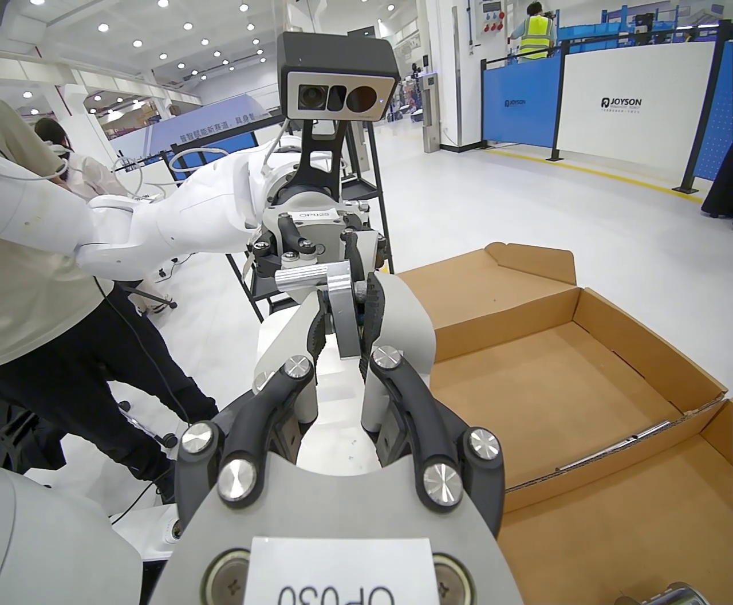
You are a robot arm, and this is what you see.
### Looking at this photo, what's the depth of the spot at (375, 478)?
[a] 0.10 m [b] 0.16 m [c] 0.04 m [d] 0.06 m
d

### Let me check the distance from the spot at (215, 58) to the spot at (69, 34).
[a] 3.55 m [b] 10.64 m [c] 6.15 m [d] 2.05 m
d

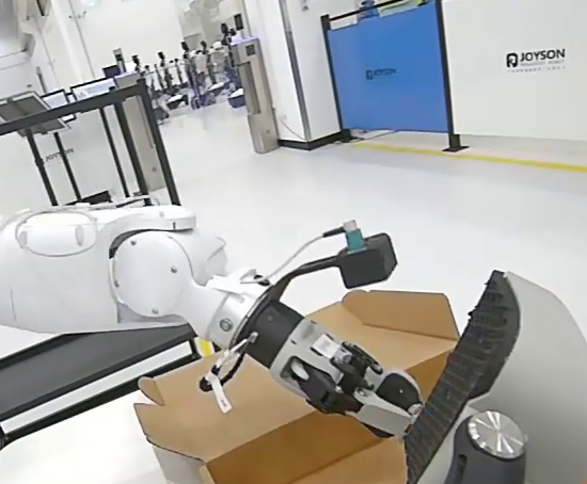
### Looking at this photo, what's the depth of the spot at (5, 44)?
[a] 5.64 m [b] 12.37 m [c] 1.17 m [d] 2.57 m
a

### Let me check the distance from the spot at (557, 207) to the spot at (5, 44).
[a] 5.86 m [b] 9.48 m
a

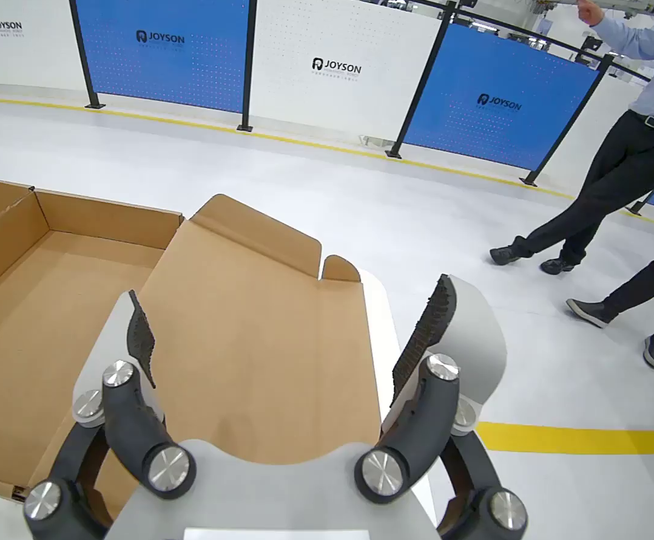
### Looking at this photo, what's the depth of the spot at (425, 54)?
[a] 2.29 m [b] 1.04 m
a

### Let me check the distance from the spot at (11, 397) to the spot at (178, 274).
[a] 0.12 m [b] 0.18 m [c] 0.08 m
b

